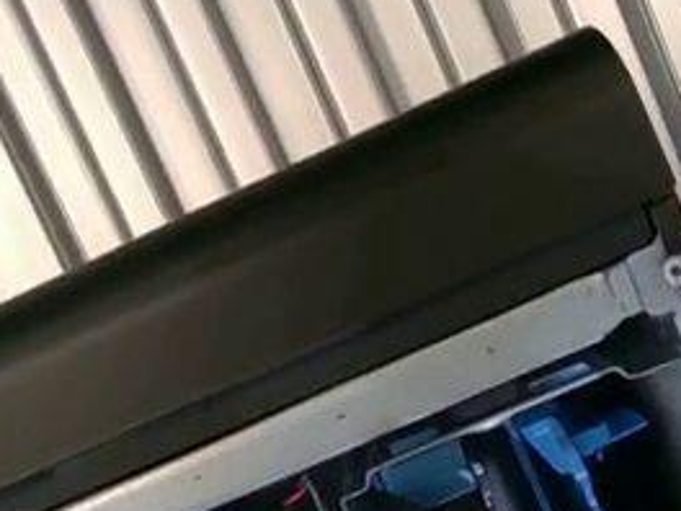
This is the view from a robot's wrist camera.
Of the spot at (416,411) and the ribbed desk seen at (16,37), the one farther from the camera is the ribbed desk seen at (16,37).
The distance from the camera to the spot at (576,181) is 6.8 inches.
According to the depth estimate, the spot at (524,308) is 6.9 inches from the camera.
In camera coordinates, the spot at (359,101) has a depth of 13.7 inches.
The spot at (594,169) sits 6.8 inches from the camera.
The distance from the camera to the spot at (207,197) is 13.9 inches.
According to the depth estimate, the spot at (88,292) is 7.2 inches from the camera.
